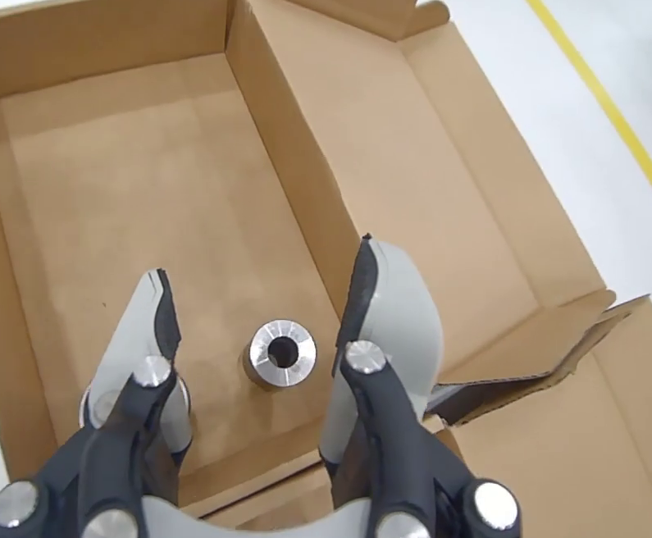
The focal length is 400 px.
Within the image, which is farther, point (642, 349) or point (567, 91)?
point (567, 91)

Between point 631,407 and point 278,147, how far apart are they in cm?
36.6

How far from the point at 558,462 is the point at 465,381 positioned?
0.367 ft

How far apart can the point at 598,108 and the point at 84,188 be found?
71.70 inches

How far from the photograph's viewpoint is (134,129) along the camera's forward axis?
28.5 centimetres

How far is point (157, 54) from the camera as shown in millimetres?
299

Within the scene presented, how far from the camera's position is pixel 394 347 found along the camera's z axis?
0.333ft

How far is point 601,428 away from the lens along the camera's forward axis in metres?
0.318

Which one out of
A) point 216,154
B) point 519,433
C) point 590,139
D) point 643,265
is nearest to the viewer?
point 519,433

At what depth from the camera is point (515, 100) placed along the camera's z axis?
137.8 centimetres

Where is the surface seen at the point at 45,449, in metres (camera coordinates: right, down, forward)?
(-0.159, 0.103, 0.198)

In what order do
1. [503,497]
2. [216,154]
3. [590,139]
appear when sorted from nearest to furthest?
1. [503,497]
2. [216,154]
3. [590,139]

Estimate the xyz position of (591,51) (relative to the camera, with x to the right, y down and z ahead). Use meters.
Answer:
(1.081, -0.886, 1.663)

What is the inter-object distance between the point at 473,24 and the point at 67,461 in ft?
5.740

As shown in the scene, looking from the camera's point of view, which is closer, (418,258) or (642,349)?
(418,258)

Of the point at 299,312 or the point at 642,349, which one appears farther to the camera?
the point at 642,349

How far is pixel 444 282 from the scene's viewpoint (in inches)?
10.73

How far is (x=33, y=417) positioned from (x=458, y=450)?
0.237 meters

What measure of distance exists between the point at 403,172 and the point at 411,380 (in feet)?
0.745

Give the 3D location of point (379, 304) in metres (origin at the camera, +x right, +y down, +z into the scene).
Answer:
(0.013, 0.009, 0.102)

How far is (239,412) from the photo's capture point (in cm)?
25.3

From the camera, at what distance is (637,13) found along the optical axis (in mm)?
1943

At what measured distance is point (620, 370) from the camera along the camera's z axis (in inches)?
13.86
